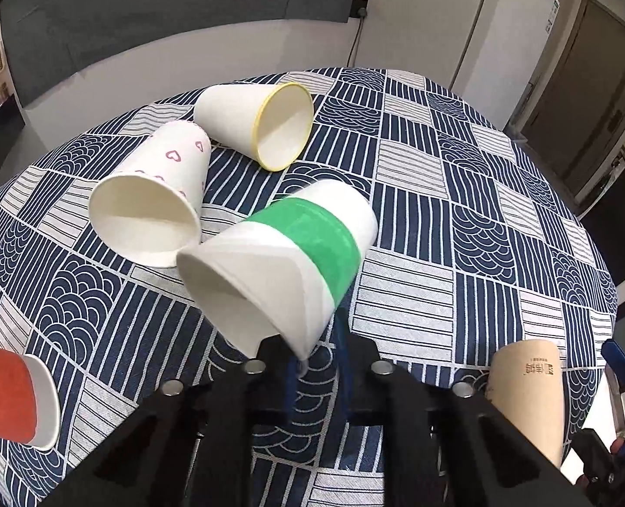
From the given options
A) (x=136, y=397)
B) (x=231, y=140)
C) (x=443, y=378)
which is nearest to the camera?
(x=136, y=397)

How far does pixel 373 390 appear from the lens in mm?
73

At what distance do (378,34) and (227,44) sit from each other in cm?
52.2

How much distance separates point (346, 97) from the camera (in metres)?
0.309

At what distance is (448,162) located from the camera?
0.264m

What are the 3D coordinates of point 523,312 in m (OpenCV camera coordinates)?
(0.180, 0.051, 0.172)

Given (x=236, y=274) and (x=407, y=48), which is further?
(x=407, y=48)

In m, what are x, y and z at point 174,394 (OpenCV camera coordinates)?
(-0.041, 0.042, 0.063)

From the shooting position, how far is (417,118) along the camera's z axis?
0.310 meters

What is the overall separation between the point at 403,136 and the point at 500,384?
0.864 feet

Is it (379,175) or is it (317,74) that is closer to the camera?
(379,175)

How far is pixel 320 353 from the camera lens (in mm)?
144

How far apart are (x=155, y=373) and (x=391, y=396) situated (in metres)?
0.129

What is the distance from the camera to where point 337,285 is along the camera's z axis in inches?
4.38

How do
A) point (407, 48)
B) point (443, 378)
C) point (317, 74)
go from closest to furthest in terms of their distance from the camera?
point (443, 378), point (317, 74), point (407, 48)

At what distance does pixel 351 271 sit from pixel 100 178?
0.826 feet

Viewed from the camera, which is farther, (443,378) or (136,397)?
(443,378)

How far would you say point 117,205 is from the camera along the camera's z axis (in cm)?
12.2

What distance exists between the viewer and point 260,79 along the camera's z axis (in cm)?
32.0

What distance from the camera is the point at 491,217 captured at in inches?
8.91

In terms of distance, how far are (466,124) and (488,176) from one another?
138 mm

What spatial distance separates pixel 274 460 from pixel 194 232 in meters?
0.134

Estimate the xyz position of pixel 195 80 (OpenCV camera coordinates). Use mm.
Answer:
(-374, -548, 659)
